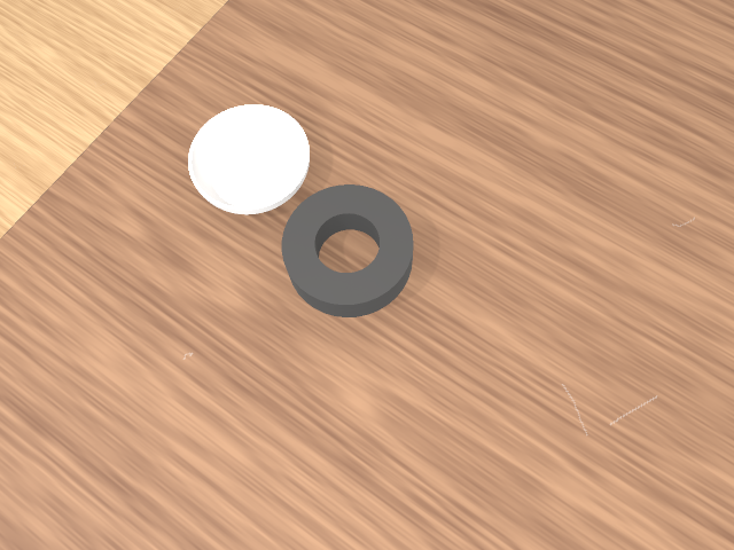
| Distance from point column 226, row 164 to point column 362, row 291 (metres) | 0.112 m |
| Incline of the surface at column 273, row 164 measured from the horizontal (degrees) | 0 degrees |
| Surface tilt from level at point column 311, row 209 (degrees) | 0 degrees |
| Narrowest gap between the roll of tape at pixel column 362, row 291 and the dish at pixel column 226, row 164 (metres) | 0.009 m |
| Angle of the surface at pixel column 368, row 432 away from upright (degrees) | 90 degrees |
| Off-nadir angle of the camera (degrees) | 22 degrees |
